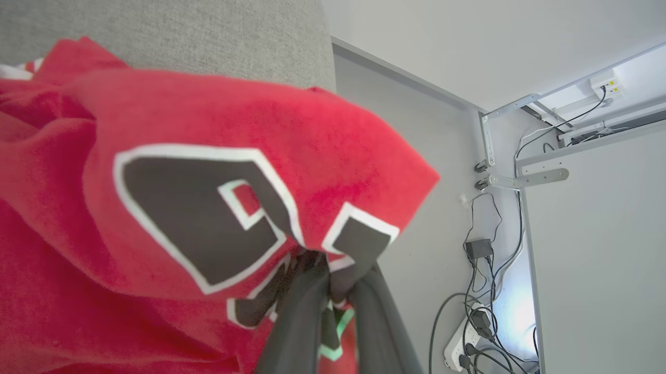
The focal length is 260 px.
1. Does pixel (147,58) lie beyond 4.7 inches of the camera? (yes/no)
yes
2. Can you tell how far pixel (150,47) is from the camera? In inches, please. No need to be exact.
7
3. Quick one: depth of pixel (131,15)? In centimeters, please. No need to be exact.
18
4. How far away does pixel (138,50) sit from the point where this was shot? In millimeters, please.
177
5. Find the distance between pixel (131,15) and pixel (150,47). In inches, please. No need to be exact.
1
